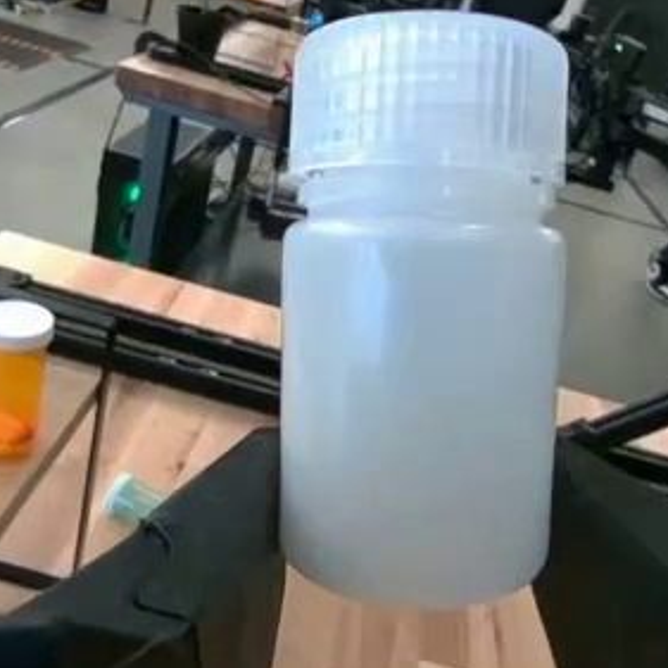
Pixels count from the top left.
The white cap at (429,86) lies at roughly 8.2 cm from the camera.
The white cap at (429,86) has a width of 1.6 cm.
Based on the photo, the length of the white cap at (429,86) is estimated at 3.1 cm.
